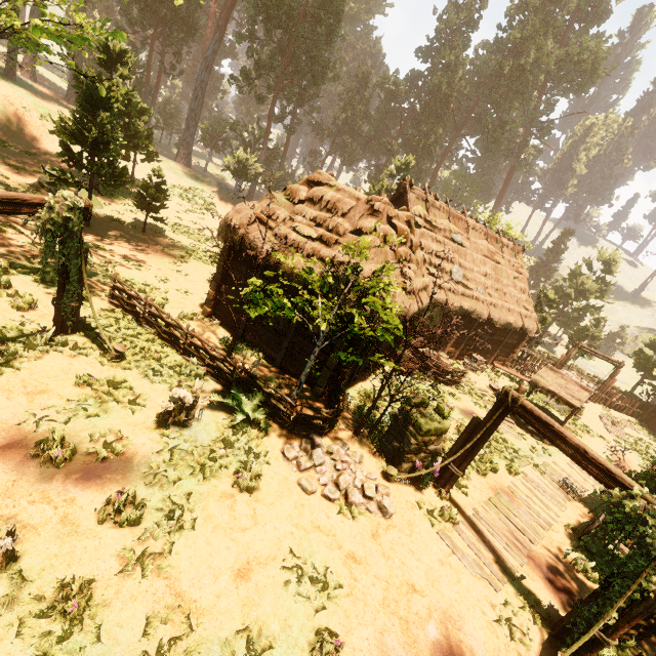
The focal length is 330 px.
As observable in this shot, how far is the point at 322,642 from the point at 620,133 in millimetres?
112807

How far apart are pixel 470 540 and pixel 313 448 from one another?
4439mm

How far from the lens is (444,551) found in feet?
24.5

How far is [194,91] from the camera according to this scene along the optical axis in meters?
36.6

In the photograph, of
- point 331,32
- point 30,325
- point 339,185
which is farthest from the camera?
point 331,32

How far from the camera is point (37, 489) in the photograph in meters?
5.36

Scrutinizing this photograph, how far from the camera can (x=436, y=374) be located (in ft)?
51.5

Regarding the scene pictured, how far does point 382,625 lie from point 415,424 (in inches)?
167

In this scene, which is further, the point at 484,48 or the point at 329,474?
the point at 484,48

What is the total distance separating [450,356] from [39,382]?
62.4ft

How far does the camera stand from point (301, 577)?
5.68 m

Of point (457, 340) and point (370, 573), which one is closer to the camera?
point (370, 573)

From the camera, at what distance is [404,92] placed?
156 feet

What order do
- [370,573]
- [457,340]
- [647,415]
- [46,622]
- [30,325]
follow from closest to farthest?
[46,622], [370,573], [30,325], [457,340], [647,415]

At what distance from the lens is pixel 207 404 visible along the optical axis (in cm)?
855

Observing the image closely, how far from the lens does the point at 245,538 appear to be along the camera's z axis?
233 inches

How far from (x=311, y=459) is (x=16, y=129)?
33.5m

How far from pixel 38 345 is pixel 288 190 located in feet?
28.1

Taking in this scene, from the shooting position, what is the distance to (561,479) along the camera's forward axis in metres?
12.6

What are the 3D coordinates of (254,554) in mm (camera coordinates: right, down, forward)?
(-1281, 3951, 5734)

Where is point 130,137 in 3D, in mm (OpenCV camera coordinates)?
(-13028, -12554, 21656)

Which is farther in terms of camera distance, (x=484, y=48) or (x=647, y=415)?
(x=484, y=48)

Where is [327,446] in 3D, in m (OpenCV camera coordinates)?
(-0.01, 3.22, 8.93)
